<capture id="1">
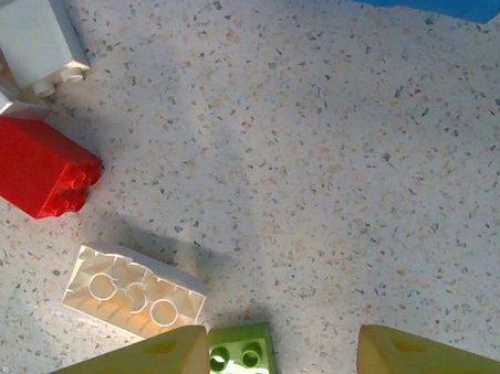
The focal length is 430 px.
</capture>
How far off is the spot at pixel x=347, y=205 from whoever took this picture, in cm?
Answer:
21.2
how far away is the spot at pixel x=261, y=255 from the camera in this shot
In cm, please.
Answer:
22.0
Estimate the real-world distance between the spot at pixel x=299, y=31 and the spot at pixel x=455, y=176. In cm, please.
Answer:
10.4
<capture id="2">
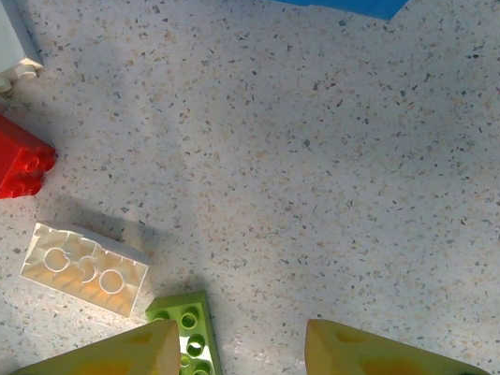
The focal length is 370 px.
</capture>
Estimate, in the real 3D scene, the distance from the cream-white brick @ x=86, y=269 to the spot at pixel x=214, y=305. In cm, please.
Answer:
7.5
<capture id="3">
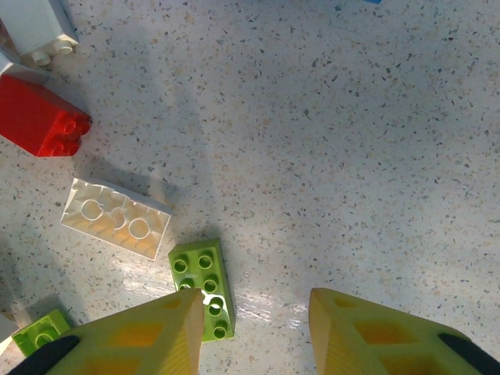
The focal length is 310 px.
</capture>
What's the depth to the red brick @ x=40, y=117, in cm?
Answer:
17.3
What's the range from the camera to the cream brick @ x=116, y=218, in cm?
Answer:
19.0
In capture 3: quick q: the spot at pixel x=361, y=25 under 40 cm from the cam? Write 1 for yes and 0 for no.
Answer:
1
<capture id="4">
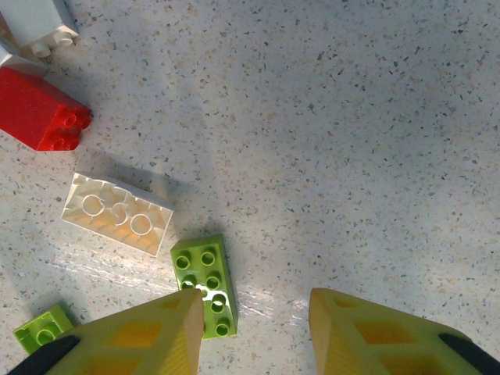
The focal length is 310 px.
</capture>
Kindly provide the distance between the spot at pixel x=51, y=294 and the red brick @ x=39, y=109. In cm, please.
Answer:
13.2
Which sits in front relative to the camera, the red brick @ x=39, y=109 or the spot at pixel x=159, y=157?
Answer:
red brick @ x=39, y=109
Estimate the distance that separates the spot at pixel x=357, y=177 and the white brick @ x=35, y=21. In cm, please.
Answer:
21.8
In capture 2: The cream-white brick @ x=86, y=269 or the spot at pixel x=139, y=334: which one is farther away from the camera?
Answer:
cream-white brick @ x=86, y=269
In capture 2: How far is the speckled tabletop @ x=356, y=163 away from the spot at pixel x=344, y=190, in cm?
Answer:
1.7
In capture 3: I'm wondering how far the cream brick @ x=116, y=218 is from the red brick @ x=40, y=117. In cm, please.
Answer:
7.1
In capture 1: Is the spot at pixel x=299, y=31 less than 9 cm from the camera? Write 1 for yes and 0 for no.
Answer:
0
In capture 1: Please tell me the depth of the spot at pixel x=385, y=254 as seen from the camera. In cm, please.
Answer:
21.2
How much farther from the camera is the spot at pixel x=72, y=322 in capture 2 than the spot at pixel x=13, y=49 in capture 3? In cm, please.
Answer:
3.0
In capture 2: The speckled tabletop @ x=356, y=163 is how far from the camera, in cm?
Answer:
20.8
